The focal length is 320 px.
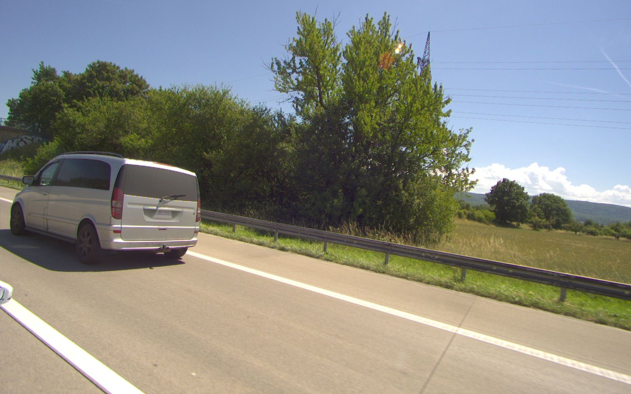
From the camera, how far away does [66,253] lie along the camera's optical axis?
20.4 ft

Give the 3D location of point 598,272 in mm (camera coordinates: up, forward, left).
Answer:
(-3094, 15771, -13721)

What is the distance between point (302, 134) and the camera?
17.2 meters

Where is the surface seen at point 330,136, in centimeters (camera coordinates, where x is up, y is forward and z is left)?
(328, 1583, -64)

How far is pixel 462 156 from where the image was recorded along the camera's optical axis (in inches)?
692

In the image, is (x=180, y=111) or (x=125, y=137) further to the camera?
(x=125, y=137)

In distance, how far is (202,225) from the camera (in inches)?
215

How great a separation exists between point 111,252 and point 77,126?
96.5 feet

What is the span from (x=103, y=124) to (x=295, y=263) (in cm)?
2233

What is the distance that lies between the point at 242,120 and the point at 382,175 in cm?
832

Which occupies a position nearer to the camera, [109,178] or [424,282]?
[109,178]

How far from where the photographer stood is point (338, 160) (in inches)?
647

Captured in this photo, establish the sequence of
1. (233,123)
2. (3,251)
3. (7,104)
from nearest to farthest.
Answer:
(3,251) < (233,123) < (7,104)

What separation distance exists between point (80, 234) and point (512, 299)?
8592 millimetres

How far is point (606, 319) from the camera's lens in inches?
244

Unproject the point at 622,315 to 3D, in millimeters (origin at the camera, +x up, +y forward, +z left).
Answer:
(-2181, 6677, -6289)

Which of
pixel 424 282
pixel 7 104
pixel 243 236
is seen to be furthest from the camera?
pixel 7 104

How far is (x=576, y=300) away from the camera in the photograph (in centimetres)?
773

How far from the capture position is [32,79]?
148ft

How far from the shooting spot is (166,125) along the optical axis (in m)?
21.0

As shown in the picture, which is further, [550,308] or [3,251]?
[550,308]

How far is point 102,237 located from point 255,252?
174 inches

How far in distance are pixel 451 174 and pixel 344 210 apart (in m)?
6.09
